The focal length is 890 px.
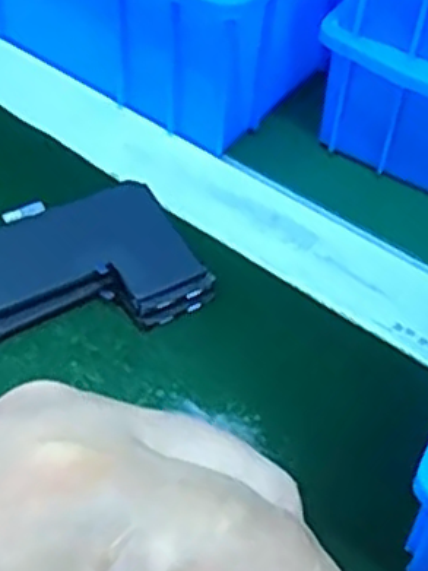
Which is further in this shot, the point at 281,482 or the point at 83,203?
the point at 83,203

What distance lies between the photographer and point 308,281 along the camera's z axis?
1.115 ft

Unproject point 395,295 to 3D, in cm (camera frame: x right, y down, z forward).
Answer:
(6.8, 0.4, 33.9)

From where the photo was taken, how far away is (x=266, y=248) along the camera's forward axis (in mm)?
347

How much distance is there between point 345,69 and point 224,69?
48 mm

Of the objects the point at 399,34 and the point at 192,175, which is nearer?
the point at 399,34

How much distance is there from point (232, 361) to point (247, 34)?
126 millimetres

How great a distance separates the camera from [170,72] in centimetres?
36.1

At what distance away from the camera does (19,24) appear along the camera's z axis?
0.414 meters

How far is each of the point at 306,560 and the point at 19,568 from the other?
47 mm

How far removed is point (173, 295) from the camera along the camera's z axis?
0.321 m

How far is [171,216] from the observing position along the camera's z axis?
0.348m

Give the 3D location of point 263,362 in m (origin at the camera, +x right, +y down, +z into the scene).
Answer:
(0.017, 0.027, 0.319)

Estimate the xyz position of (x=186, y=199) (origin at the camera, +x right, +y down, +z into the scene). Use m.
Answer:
(-0.011, -0.035, 0.357)

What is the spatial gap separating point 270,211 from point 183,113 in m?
0.057

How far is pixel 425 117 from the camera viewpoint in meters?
0.351

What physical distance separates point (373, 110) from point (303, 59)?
53 millimetres

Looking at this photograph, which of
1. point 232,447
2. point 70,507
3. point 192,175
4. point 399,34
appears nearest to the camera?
point 70,507

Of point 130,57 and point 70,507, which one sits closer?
point 70,507

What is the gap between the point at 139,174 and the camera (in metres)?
0.361

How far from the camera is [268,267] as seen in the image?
342 millimetres

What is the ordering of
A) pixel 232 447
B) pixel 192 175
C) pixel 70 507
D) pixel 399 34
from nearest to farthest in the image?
pixel 70 507 → pixel 232 447 → pixel 399 34 → pixel 192 175

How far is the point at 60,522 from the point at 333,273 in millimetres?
227
